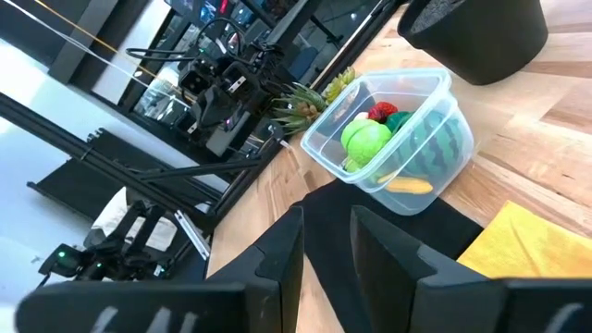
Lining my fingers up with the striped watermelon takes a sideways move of 10 centimeters to the right.
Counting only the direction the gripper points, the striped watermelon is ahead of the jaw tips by 14 centimeters.
